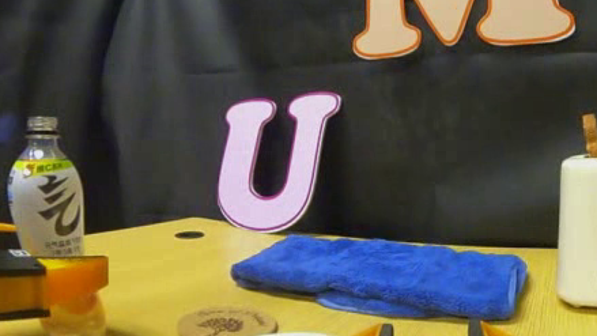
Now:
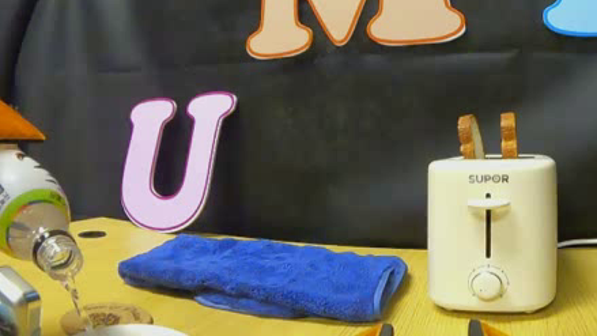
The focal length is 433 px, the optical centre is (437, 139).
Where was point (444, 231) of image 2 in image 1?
[577, 229]
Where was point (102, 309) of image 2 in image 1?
[221, 314]
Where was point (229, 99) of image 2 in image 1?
[333, 100]
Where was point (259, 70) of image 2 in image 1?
[364, 70]
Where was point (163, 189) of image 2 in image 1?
[264, 190]
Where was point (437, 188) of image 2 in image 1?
[570, 186]
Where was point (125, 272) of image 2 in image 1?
[239, 275]
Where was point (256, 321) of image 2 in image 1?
[386, 322]
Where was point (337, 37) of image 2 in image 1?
[447, 37]
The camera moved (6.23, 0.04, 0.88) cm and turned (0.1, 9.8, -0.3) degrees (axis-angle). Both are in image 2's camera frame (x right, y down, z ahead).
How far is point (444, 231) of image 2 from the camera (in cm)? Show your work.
In image 1: (577, 229)
Lens distortion: too large to triangulate
Depth by eye ≈ 41.6 cm
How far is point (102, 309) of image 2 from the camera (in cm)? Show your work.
In image 1: (221, 314)
Lens distortion: too large to triangulate
Depth by eye ≈ 31.1 cm
